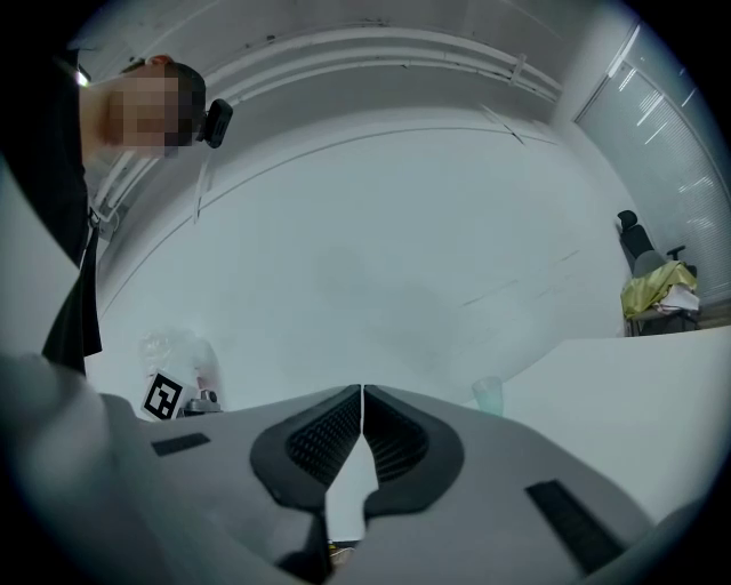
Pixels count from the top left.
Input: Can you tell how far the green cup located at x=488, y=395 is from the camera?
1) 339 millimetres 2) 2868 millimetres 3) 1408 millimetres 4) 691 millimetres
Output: 1
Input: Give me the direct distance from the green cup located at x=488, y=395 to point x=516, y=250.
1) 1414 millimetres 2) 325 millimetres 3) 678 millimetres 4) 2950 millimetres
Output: 3
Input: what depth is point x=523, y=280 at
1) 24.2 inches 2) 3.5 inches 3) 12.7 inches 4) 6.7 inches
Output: 1
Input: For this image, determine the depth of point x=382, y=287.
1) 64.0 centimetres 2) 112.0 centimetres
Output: 1
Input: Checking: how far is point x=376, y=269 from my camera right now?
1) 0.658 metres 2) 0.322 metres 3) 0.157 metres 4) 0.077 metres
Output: 1
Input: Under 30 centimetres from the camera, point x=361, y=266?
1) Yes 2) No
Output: 2
